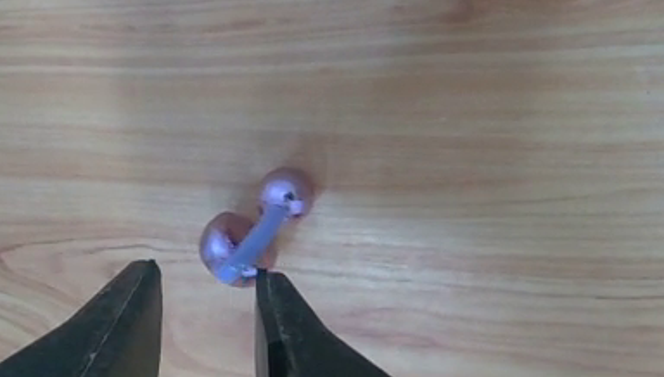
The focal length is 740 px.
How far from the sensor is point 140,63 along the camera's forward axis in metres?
0.169

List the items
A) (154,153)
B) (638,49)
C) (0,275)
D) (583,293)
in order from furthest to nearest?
(0,275)
(154,153)
(583,293)
(638,49)

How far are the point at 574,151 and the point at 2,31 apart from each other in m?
0.136

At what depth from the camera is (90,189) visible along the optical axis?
7.42 inches

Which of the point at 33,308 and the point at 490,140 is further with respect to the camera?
the point at 33,308

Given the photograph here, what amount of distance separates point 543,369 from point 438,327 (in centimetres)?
2.3

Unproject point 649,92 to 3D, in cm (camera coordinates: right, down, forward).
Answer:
(5.5, -1.7, 13.9)

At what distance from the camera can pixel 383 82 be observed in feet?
0.502

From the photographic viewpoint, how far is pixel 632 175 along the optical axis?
0.145 m

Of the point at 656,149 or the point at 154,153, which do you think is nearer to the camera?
the point at 656,149

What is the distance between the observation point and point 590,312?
0.158 meters

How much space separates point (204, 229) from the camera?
0.182m

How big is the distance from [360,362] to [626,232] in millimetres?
78

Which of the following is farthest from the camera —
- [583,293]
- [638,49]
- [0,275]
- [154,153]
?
[0,275]

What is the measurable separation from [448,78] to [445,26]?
10 millimetres

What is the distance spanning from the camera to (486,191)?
0.155 m

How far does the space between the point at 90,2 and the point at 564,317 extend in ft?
0.411

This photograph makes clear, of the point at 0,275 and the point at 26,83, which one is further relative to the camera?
the point at 0,275

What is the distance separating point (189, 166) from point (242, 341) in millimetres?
49

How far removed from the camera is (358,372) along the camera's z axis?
90mm

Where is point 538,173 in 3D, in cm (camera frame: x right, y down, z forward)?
(3.9, -0.3, 15.1)

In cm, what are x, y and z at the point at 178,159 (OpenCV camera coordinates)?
(-3.7, -0.7, 17.6)

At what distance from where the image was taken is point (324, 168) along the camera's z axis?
0.165 m
